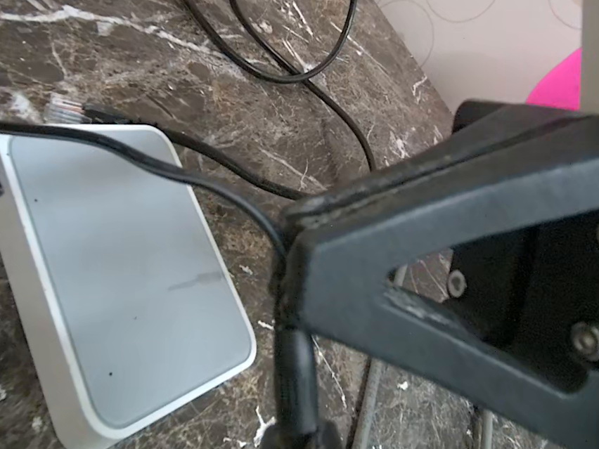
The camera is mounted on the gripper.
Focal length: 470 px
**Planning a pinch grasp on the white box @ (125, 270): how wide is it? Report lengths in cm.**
7.2 cm.

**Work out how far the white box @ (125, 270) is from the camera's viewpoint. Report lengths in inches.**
6.4 in.

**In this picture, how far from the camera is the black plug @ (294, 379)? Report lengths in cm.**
8.6 cm.

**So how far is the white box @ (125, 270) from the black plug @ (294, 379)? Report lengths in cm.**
9.6 cm.

